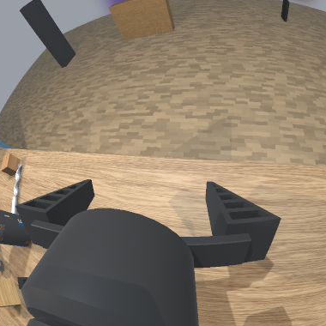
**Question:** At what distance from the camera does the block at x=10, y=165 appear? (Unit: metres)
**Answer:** Around 0.276 m.

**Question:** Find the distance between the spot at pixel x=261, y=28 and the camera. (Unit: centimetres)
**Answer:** Around 165.5 cm.

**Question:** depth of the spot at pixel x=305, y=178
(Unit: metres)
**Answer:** Around 0.155 m.

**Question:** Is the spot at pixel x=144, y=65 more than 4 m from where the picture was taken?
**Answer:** No.

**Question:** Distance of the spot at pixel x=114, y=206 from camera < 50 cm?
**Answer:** Yes.

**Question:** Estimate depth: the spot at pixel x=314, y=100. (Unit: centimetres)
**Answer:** Around 109.0 cm.

